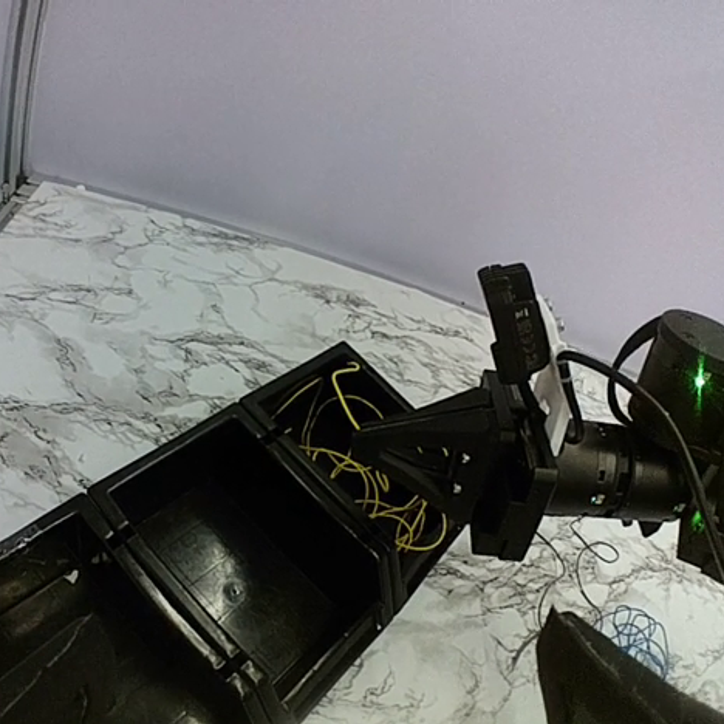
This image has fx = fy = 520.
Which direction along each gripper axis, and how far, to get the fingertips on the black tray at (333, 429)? Right: 0.009m, down: 0.141m and forward: 0.336m.
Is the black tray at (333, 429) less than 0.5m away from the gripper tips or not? Yes.
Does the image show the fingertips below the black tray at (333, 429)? Yes.
